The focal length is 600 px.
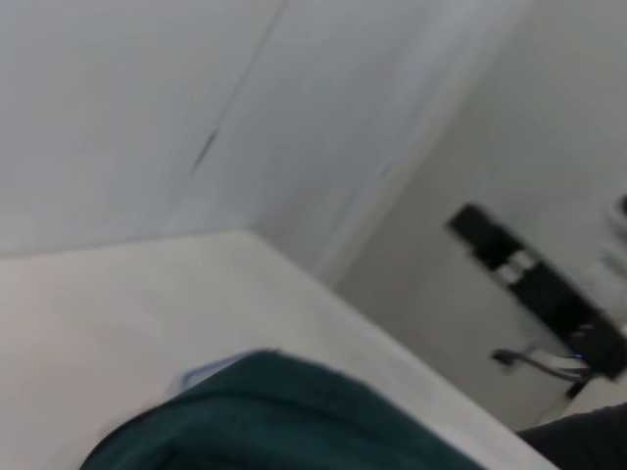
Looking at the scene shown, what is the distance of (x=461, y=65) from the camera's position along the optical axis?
1.25 m

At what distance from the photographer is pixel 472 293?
155.7 centimetres

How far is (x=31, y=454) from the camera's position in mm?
337

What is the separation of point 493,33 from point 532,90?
8.53 inches

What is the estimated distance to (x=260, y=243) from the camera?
34.12 inches

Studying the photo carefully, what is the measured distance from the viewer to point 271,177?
0.81 meters

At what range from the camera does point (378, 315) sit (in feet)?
5.41

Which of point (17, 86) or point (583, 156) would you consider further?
point (583, 156)

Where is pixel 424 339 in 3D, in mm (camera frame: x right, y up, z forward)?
(316, -275, 1612)

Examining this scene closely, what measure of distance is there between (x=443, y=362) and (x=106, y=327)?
1.27 meters

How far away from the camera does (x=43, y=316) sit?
1.467 feet

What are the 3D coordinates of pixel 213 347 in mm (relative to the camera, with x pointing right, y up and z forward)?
(-86, -100, 547)

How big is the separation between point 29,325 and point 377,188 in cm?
100.0

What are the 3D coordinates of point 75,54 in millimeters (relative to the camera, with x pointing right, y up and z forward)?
(-153, 122, 400)

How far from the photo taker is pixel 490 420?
2.589ft

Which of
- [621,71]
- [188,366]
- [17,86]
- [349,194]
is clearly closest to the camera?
[17,86]

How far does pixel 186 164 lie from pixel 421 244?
1.07 meters

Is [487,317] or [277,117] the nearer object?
[277,117]

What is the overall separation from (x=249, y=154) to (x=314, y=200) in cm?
32.9

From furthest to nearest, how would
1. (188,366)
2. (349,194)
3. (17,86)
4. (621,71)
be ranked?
1. (621,71)
2. (349,194)
3. (188,366)
4. (17,86)

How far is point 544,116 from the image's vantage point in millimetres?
1457

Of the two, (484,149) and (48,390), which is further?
(484,149)

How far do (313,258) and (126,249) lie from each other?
2.275 ft
